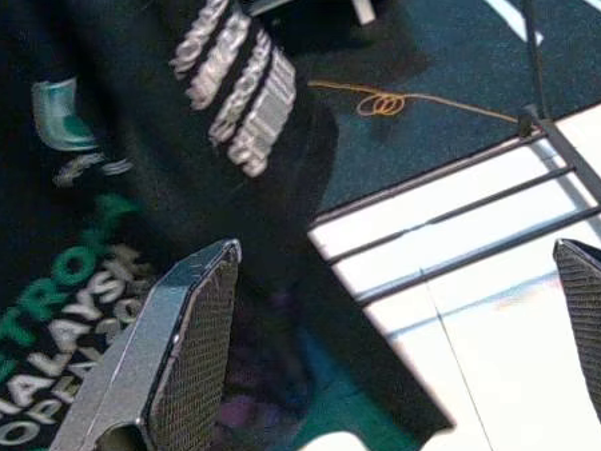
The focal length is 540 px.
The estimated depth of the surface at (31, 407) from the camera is 33 cm.
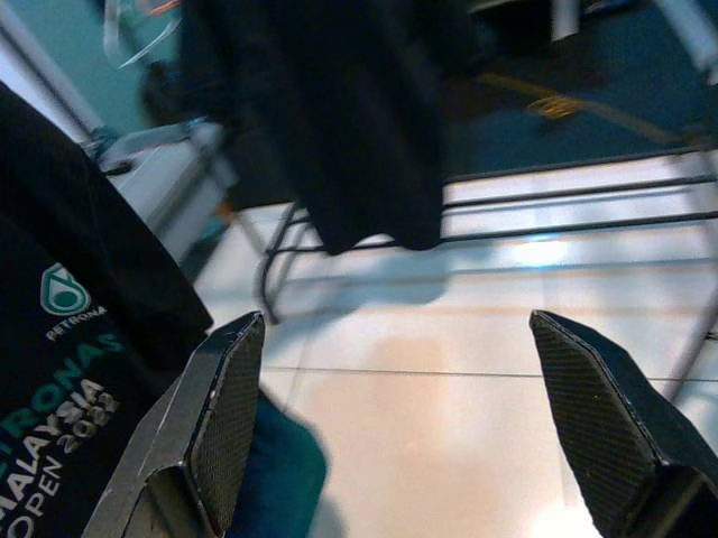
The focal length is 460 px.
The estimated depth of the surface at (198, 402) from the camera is 8 cm.
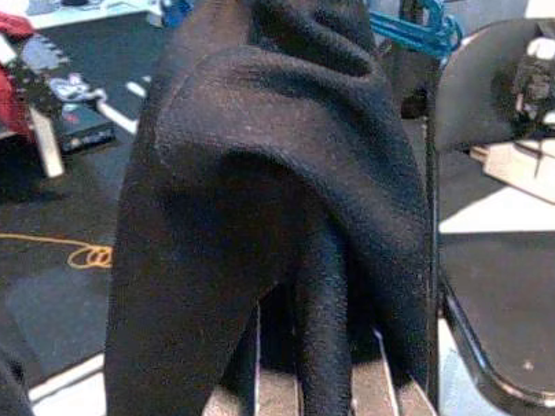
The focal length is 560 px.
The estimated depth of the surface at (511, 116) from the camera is 83 cm.
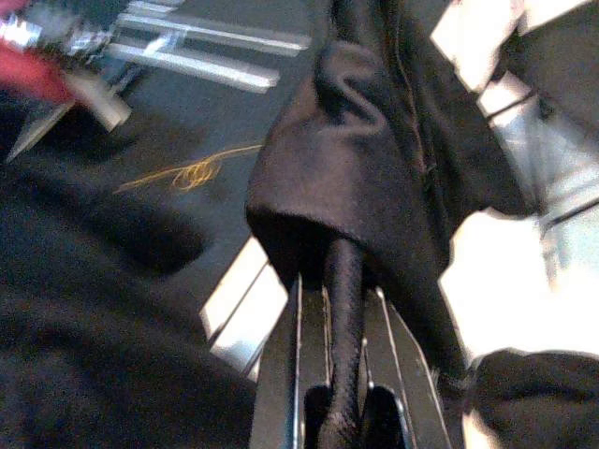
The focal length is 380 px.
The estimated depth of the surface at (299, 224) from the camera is 9 cm.
